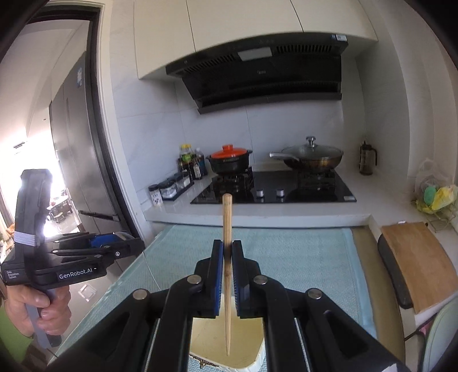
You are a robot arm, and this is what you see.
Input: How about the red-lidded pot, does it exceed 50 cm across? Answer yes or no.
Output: no
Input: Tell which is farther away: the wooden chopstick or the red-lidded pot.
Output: the red-lidded pot
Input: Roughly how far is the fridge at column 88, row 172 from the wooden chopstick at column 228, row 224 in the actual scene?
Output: 110.1 cm
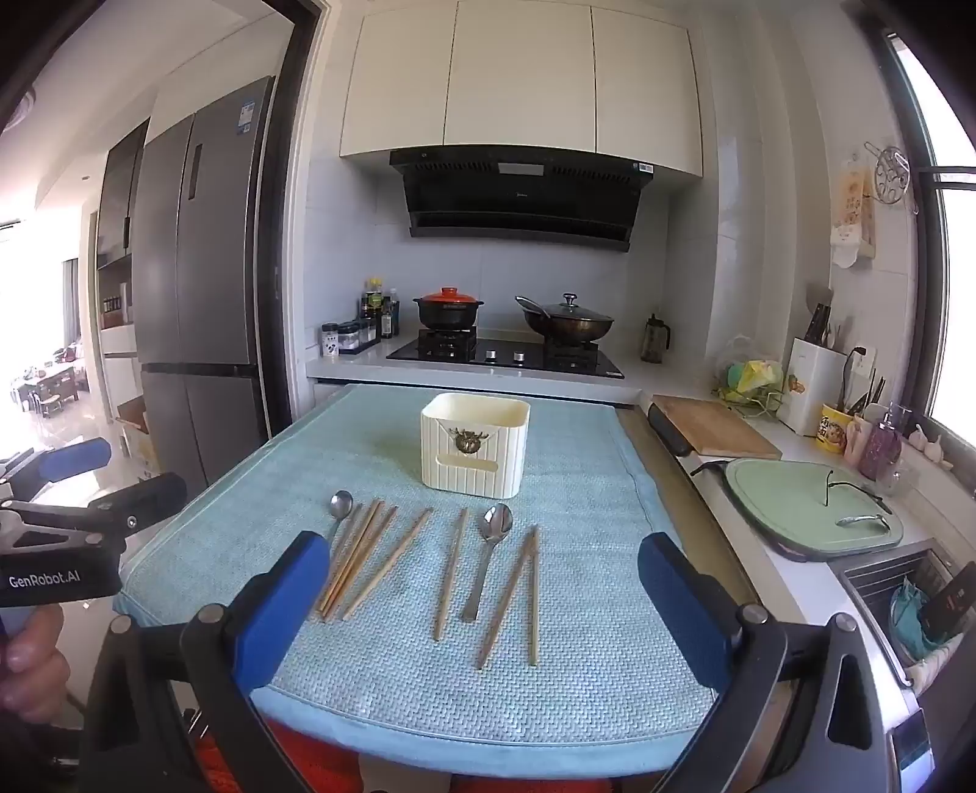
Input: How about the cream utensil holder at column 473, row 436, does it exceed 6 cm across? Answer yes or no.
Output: yes
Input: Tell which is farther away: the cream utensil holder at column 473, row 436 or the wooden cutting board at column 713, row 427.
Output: the wooden cutting board
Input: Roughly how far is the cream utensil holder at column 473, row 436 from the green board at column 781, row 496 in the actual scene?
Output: 50.6 cm
